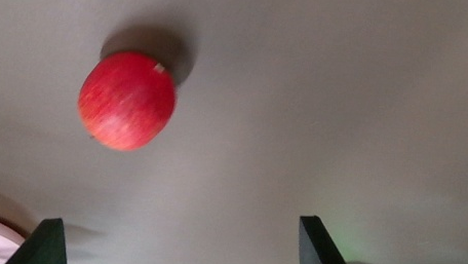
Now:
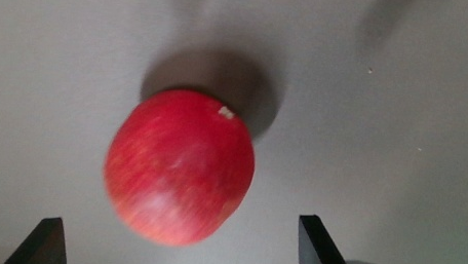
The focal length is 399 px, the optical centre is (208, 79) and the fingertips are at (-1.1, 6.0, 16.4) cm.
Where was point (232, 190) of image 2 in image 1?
[162, 114]
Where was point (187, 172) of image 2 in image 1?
[134, 103]
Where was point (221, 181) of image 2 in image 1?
[155, 108]
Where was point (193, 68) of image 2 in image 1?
[138, 37]
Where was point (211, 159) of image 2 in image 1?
[149, 96]
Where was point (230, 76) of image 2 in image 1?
[162, 43]
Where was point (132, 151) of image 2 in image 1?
[100, 90]
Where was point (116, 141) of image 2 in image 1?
[88, 83]
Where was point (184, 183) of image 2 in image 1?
[132, 109]
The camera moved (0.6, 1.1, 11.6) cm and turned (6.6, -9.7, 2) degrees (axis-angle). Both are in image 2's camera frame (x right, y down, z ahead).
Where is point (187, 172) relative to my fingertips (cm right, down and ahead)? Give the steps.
In image 1: (134, 103)
Lens distortion: small
With the camera's turn undone = (134, 103) rotated by (-6.6, 9.7, -2) degrees = (204, 150)
Shift in y = 150 − 172 = -22 px
Pixels from centre = 150 − 79 = 71 px
Depth = (focal length × move down − pixels from centre × move ahead) ÷ shift = (399 × 1.1 − 71 × 11.6) ÷ (-22) = (438.9 − 823.6) ÷ (-22) = -384.7 ÷ (-22) = 17.5 cm
Right of the camera = (x − centre x) × depth ÷ focal length = (187 − 208) × 17.5 ÷ 399 = -0.9 cm
Down from the camera = (y − centre y) × depth ÷ focal length = (172 − 79) × 17.5 ÷ 399 = 4.1 cm
From the fingertips = (right, down, depth) − fingertips = (-0.9, 4.1, 17.5) − (-1.1, 6.0, 16.4) = (0.2, -1.9, 1.1) cm
Would closing now pinch that exact spot? maybe
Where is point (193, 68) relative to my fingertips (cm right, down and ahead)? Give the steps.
In image 1: (138, 37)
Lens distortion: small
With the camera's turn undone = (138, 37) rotated by (-6.6, 9.7, -2) degrees = (206, 85)
Shift in y = 85 − 68 = 17 px
Pixels from centre = 85 − 79 = 6 px
Depth = (focal length × move down − pixels from centre × move ahead) ÷ shift = (399 × 1.1 − 6 × 11.6) ÷ 17 = (438.9 − 69.6) ÷ 17 = 369.3 ÷ 17 = 21.7 cm
Right of the camera = (x − centre x) × depth ÷ focal length = (193 − 208) × 21.7 ÷ 399 = -0.8 cm
Down from the camera = (y − centre y) × depth ÷ focal length = (68 − 79) × 21.7 ÷ 399 = -0.6 cm
From the fingertips = (right, down, depth) − fingertips = (-0.8, -0.6, 21.7) − (-1.1, 6.0, 16.4) = (0.3, -6.6, 5.3) cm
Would closing now pinch that exact spot? no
